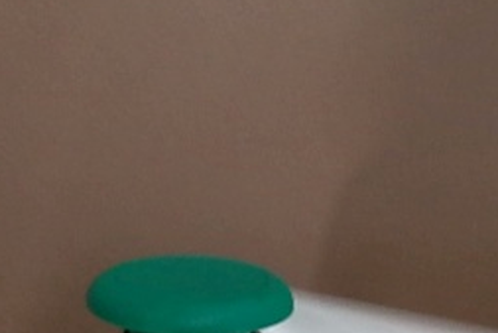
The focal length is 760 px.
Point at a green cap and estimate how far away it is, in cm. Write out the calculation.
Location: (189, 308)
Endpoints: (89, 309), (292, 309)
Apparent span = 292 − 89 = 203 px
Real span ≈ 3.8 cm
Distance = focal length × real span ÷ apparent span = 760 × 3.8 ÷ 203 = 14.2 cm
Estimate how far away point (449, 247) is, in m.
0.345
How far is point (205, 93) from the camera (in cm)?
33.0
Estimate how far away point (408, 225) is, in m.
0.343
